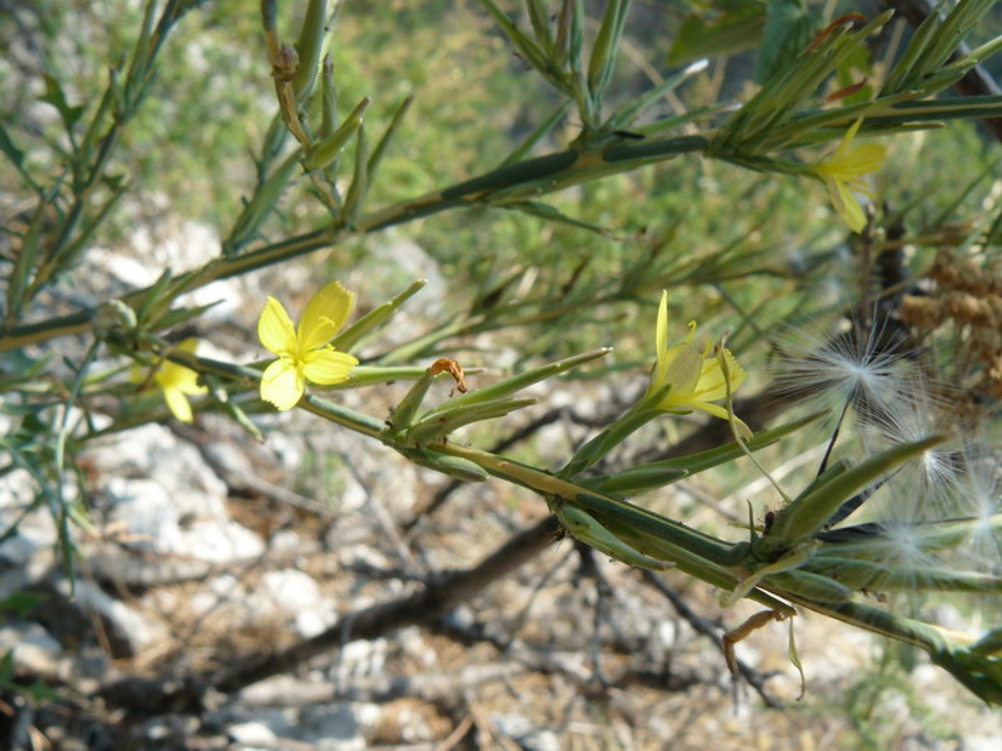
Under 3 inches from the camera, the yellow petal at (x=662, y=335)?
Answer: no
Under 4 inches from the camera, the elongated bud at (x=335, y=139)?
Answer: no
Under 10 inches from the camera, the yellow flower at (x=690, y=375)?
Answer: yes
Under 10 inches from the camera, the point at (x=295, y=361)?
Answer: yes
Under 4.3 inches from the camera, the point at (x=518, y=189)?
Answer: no
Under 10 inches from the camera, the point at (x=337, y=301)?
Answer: yes
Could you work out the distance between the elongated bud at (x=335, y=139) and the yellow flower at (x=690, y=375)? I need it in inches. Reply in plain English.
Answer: Estimated: 2.0 inches.
